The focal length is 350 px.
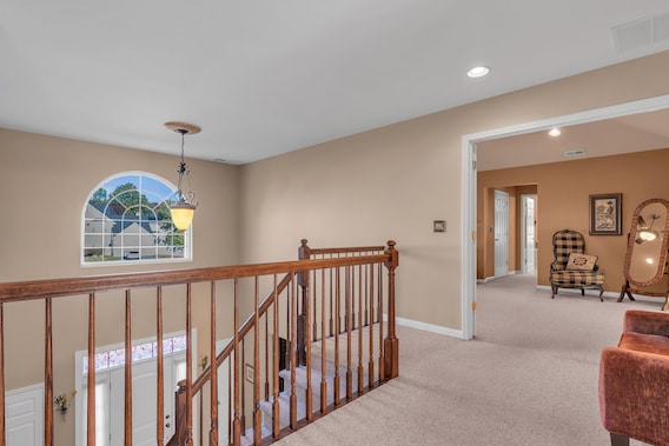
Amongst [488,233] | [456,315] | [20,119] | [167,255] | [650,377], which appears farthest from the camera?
[488,233]

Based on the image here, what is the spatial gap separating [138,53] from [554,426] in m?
3.63

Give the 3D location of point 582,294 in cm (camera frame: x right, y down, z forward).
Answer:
(412, 119, 561)

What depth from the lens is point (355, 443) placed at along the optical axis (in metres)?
1.77

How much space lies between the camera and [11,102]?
3.58m

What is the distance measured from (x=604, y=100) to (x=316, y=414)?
10.2 ft

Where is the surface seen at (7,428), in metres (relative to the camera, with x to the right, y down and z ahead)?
(-3.97, 2.51, 4.26)

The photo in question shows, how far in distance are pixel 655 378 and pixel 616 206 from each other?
5.58m

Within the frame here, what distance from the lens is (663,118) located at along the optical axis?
152 inches

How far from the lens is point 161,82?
312 cm

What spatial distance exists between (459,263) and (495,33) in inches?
79.7

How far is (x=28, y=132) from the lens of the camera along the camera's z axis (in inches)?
180

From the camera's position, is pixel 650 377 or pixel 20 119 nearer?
pixel 650 377

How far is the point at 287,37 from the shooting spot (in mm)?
2368

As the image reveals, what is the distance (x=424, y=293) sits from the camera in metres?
3.73

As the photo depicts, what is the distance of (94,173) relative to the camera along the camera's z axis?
200 inches

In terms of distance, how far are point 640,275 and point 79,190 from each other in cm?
834

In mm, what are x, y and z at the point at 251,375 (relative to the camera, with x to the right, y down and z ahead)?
(-1409, 2618, 5893)

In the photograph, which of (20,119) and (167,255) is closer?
(20,119)

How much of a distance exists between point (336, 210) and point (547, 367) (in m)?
3.04

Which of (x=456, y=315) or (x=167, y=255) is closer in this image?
(x=456, y=315)

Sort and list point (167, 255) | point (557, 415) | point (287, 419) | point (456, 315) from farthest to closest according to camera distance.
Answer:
point (167, 255), point (456, 315), point (287, 419), point (557, 415)

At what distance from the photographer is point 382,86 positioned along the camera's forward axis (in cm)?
311
